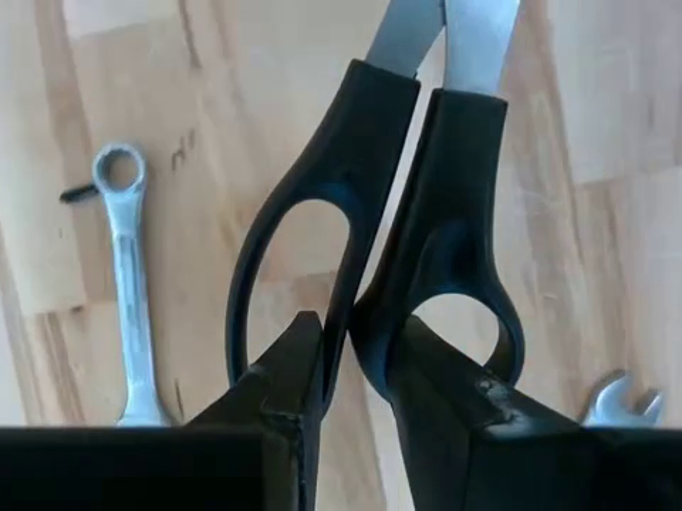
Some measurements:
I'd like to know how much farther the point at (x=306, y=268) is than the point at (x=554, y=440) from where the camera is. In inches, please.
Answer:
5.3 inches more distance.
What's the straight distance from the point at (x=193, y=134) over to the point at (x=554, y=132), in inches?
Answer:
roughly 5.3 inches
Tell me how far into the scene the point at (x=584, y=178) sits, measured from the camera. In inches, please.
Answer:
7.0 inches.
Measure how far the point at (x=181, y=178) and the point at (x=584, y=178) are from each other. In inches, please.
Answer:
It comes to 6.0 inches.
Estimate the real-world distance between the point at (x=554, y=440) and the point at (x=628, y=58). In inches, please.
Answer:
It comes to 7.0 inches.
Where along the depth axis is the point at (x=193, y=134), counting from the camera, in inches?
Answer:
6.8 inches, roughly.
